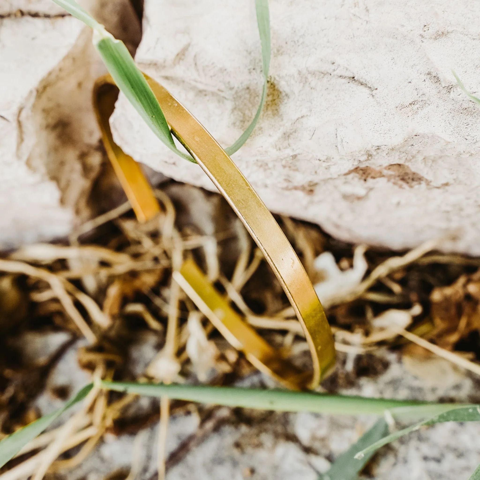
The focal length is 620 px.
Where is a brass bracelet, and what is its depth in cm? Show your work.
Pixel: (237, 202)
Endpoints: (108, 75), (333, 360)
Size in the image = sqrt((333 - 108)^2 + (360 - 75)^2) = 363 px
Real size: about 5.5 cm
Distance = focal length * real size / size in the image = 620 * 5.5 / 363 = 9.4 cm
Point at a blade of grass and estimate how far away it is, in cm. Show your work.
Pixel: (280, 401)
Endpoints: (98, 383), (455, 406)
Size in the image = sqrt((455 - 98)^2 + (406 - 383)^2) = 358 px
Real size: about 6.1 cm
Distance = focal length * real size / size in the image = 620 * 6.1 / 358 = 10.6 cm
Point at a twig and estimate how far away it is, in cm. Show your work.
Pixel: (388, 271)
Endpoints: (330, 305), (440, 240)
Size in the image = sqrt((440 - 330)^2 + (305 - 240)^2) = 128 px
Real size: about 2.7 cm
Distance = focal length * real size / size in the image = 620 * 2.7 / 128 = 13.1 cm
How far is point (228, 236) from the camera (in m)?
0.140
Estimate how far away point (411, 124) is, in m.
0.098
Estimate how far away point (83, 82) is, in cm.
11.7
